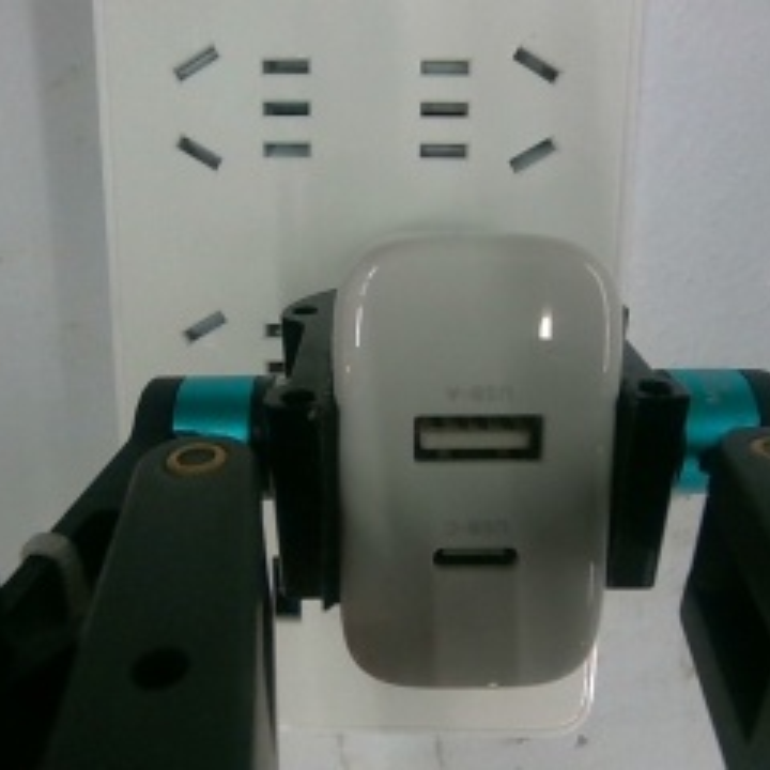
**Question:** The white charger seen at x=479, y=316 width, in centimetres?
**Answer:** about 2.7cm

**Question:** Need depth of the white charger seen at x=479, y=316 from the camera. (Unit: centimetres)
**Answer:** about 6.8cm

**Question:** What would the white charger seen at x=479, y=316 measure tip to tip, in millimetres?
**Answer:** about 47mm

